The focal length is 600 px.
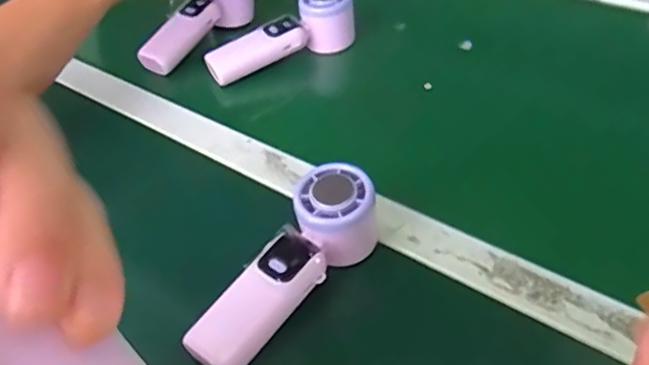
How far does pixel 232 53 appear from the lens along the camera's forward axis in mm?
636

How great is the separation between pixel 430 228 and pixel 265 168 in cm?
16.0

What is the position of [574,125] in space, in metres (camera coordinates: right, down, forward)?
(0.244, -0.056, 0.613)

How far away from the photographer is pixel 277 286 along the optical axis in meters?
0.388

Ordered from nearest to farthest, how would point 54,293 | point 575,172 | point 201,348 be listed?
point 54,293 → point 201,348 → point 575,172

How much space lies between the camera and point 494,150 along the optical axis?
2.017 feet

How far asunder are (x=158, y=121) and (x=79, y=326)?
511mm

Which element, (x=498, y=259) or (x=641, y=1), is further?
(x=641, y=1)

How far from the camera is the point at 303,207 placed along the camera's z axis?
42.4 centimetres

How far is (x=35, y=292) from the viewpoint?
3.96 inches

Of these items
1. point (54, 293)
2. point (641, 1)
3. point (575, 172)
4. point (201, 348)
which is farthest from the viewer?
point (641, 1)

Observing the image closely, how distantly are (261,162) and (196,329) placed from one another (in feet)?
0.640

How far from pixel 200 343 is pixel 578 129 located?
1.416 feet

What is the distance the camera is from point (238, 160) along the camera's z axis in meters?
0.538

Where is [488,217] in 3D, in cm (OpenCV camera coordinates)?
(16.3, 3.5, 61.7)

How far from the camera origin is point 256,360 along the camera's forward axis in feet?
1.258

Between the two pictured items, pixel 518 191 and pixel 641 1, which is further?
pixel 641 1

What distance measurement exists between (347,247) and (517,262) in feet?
0.395

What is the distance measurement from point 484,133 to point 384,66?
0.128 metres

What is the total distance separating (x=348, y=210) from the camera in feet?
1.335

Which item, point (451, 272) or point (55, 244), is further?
point (451, 272)

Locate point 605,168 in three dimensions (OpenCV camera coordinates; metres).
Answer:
(0.270, -0.013, 0.604)

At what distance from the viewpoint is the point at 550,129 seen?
614 mm
